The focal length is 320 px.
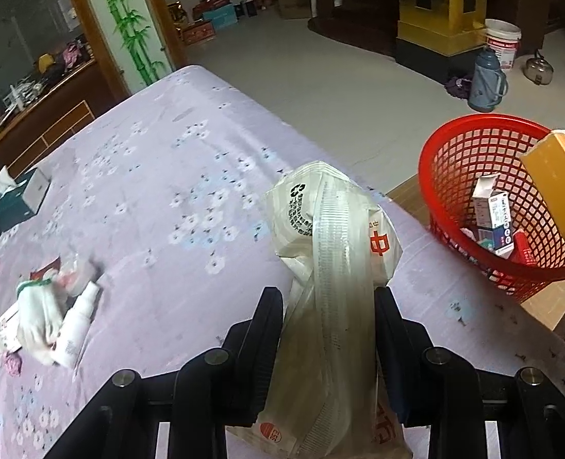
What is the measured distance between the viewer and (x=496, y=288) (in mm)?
201

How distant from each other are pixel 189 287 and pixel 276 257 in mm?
88

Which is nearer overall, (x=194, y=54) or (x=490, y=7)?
(x=490, y=7)

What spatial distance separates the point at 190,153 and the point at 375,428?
408 mm

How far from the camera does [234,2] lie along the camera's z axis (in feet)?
11.878

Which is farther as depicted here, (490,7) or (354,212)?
(490,7)

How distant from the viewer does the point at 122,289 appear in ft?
1.002

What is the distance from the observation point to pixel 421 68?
1757mm

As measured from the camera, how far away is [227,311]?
0.260m

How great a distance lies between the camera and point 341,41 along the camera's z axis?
2.392 m

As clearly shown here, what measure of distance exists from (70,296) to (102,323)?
0.167 ft

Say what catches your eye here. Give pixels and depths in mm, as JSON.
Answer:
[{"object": "crumpled wrapper", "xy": [330, 284], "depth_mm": 92}, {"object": "bench", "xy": [165, 191], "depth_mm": 385}]

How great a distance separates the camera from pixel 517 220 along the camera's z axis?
1.121ft

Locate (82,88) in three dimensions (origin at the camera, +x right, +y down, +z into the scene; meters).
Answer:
(-0.719, -0.468, 0.864)

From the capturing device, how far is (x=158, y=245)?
32.9 cm

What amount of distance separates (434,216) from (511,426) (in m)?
0.202

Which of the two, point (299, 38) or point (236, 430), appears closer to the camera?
point (236, 430)

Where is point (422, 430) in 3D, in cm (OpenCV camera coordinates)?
(8.5, 13.2, 16.0)
